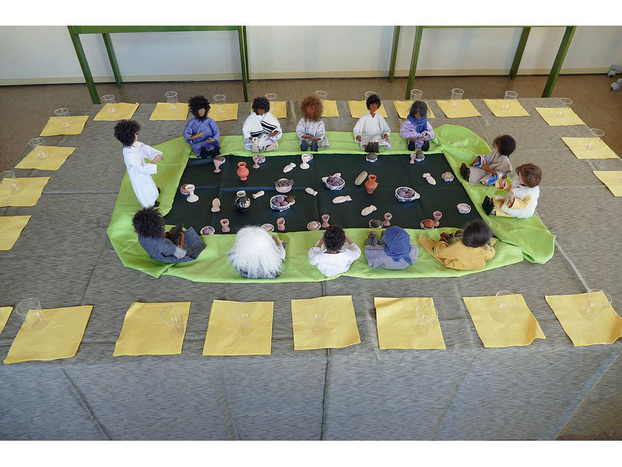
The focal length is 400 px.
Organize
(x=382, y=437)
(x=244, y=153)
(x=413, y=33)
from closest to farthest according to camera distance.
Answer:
(x=382, y=437), (x=244, y=153), (x=413, y=33)

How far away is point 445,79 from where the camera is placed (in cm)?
674

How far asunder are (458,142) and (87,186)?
10.8 feet

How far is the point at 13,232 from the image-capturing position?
9.42 feet

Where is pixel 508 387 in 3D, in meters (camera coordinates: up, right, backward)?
(-0.91, 1.16, -2.36)

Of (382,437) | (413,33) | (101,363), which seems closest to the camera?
(101,363)

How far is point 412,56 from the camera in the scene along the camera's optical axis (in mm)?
6121

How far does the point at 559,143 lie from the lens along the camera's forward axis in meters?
3.80

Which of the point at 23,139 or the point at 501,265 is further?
the point at 23,139

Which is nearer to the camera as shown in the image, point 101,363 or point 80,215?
point 101,363

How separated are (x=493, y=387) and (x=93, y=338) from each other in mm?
2303

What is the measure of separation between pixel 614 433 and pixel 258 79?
249 inches

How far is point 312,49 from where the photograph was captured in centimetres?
645

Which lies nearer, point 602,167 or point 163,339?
point 163,339

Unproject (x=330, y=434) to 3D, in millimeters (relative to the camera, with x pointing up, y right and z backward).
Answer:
(-1286, 127, -2561)

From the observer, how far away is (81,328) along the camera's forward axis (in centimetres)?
227

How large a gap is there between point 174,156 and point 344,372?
2.50 m

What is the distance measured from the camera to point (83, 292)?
2.48 meters

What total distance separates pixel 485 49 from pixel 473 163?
416 centimetres

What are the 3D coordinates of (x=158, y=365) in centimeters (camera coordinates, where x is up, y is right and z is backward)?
(-70, -81, -214)

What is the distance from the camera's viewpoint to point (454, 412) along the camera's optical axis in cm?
248

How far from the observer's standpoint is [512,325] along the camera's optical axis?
2.29 metres

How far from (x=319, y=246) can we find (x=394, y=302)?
0.59m
